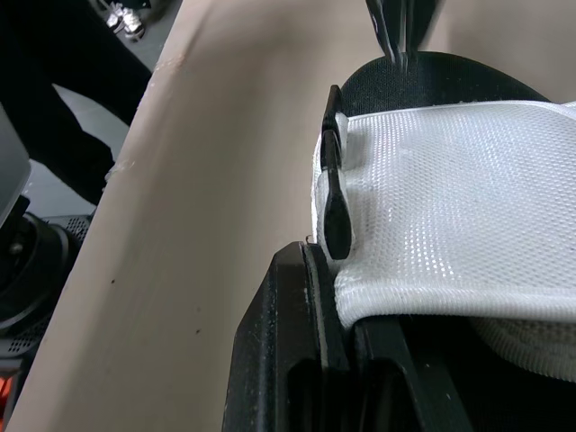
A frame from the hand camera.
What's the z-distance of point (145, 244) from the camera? 17.4 centimetres, roughly.
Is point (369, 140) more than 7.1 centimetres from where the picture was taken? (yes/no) yes
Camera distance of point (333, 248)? 7.2 centimetres, roughly.
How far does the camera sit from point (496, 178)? The depth is 8.3 centimetres.
